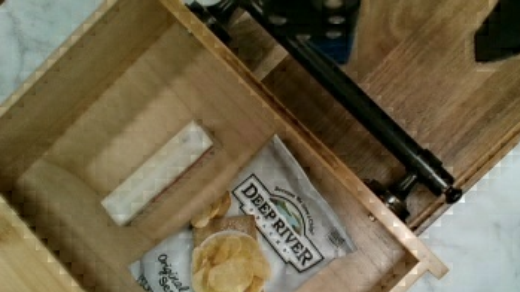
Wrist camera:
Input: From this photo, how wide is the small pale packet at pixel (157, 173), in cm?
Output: The small pale packet at pixel (157, 173): about 3.0 cm.
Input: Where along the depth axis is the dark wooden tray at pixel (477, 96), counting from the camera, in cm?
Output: 45.3 cm or so.
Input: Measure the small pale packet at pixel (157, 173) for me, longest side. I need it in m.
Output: 0.120 m or so.
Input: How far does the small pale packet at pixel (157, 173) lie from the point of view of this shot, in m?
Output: Roughly 0.430 m from the viewpoint.
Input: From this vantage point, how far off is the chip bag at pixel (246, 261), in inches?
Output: Around 16.1 in.
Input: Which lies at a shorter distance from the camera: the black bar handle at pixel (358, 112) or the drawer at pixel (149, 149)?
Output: That would be the black bar handle.
